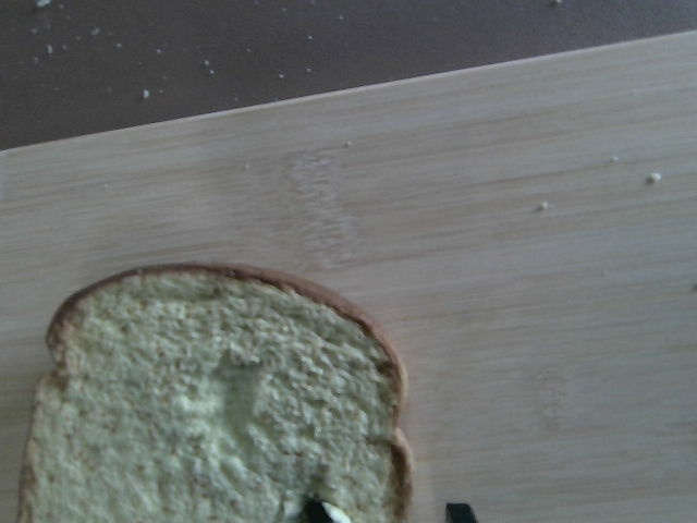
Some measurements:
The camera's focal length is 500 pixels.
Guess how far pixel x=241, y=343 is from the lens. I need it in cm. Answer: 14.2 cm
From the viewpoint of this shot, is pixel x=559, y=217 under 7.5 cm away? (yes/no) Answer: no
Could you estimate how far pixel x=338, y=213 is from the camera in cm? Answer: 15.5 cm
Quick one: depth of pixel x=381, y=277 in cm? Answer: 15.4 cm
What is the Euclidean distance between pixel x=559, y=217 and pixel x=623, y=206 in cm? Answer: 1.9 cm
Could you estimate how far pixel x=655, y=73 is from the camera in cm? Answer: 14.6 cm
